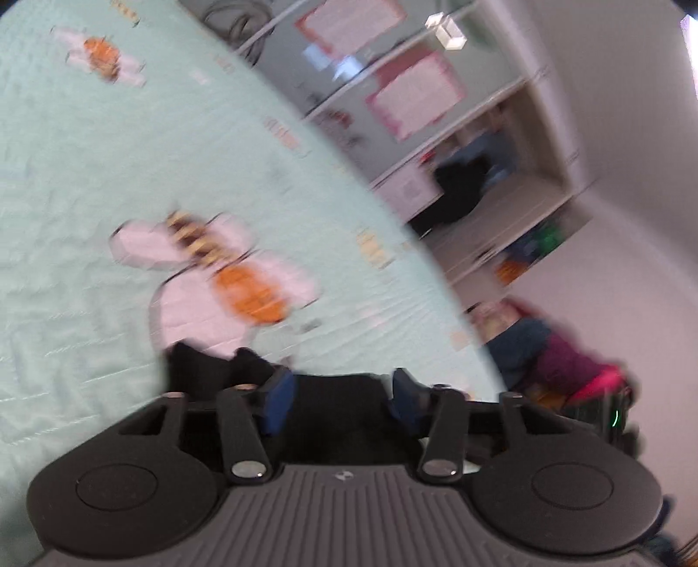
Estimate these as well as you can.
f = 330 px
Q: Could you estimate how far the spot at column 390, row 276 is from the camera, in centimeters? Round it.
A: 68 centimeters
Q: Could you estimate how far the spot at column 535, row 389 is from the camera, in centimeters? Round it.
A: 140 centimeters
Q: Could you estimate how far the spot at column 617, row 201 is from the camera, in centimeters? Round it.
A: 208 centimeters
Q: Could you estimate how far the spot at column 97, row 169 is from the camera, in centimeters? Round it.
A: 16 centimeters
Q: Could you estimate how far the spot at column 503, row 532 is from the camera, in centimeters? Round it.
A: 4 centimeters
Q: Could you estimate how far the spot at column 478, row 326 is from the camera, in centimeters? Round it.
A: 175 centimeters
